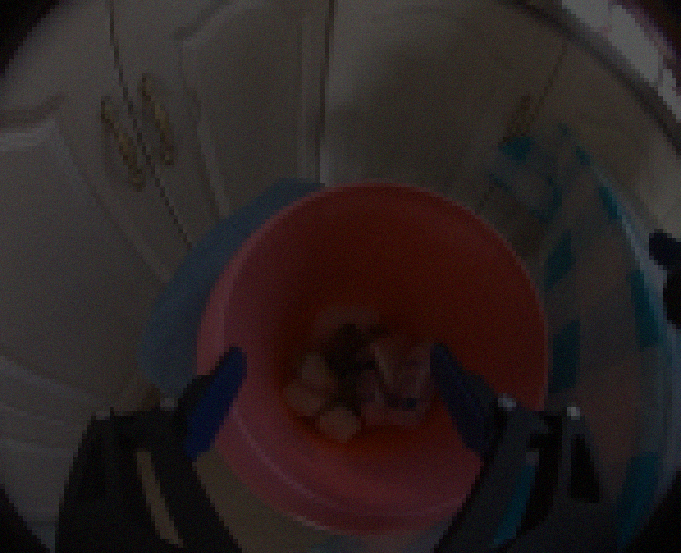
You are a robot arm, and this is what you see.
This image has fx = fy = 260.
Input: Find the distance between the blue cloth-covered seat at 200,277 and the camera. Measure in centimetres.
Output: 17.0
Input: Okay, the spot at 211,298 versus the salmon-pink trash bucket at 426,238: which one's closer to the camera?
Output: spot at 211,298
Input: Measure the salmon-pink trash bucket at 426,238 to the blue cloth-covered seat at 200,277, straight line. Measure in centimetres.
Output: 18.3
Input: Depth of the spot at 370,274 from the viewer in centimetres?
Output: 27.2
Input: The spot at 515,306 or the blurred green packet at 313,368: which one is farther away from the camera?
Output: blurred green packet at 313,368
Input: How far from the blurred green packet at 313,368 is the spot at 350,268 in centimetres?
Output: 12.6
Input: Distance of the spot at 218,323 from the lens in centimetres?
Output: 11.6
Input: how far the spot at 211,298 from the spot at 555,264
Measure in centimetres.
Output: 30.6
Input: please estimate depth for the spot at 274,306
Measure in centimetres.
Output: 20.7
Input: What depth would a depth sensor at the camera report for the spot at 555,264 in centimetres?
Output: 20.2
